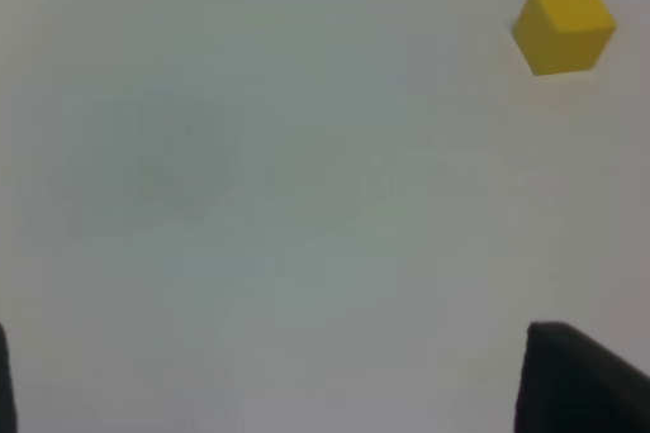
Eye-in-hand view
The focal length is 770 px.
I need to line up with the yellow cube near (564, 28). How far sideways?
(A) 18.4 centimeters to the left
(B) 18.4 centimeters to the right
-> B
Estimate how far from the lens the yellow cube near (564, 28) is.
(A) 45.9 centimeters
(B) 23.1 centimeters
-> A
